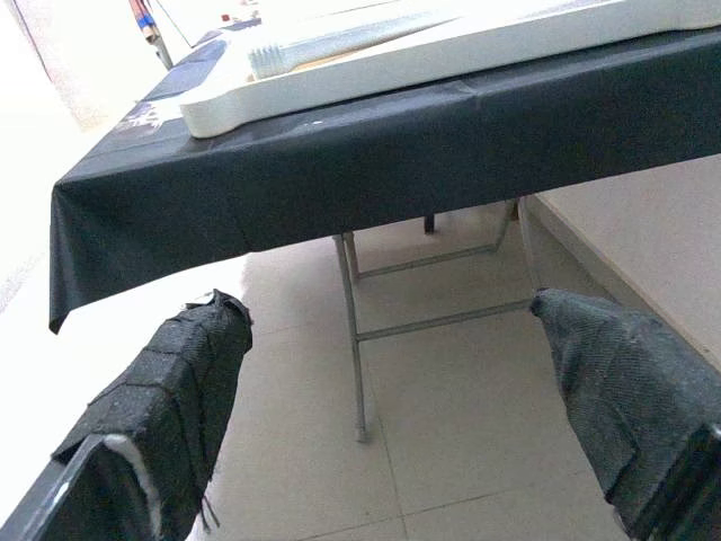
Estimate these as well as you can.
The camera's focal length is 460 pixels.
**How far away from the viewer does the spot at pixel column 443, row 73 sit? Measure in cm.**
43.6

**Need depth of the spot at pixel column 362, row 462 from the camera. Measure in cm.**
93.1

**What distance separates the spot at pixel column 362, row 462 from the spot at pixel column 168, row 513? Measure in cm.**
93.5

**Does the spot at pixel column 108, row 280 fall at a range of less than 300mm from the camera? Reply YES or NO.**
NO

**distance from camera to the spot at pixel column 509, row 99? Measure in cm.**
39.2

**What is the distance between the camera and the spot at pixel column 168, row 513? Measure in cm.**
6.8

